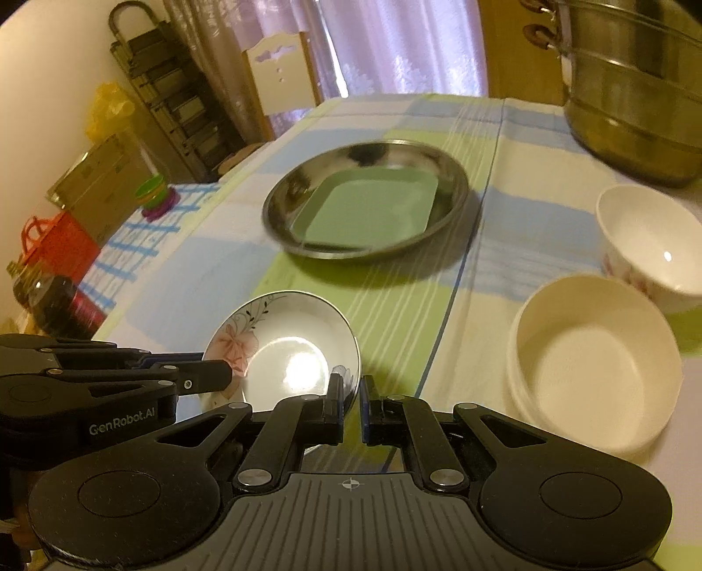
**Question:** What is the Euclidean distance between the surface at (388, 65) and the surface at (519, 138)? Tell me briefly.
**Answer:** Close to 1252 millimeters.

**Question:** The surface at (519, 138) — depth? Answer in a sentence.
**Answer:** It's roughly 388 millimeters from the lens.

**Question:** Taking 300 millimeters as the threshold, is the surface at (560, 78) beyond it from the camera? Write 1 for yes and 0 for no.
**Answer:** 1

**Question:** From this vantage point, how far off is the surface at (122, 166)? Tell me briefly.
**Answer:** Maybe 1185 millimeters.

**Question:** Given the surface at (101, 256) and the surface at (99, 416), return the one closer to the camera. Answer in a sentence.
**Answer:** The surface at (99, 416) is nearer.

